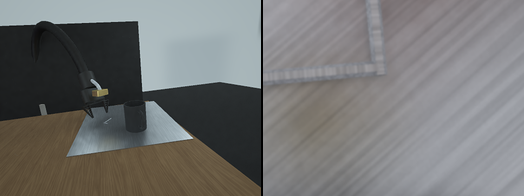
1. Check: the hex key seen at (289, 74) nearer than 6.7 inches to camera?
Yes
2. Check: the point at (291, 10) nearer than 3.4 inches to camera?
No
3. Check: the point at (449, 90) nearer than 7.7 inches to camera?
Yes
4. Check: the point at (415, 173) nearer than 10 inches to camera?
Yes
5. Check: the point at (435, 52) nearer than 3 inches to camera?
No
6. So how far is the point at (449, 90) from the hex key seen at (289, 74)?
1.4 inches
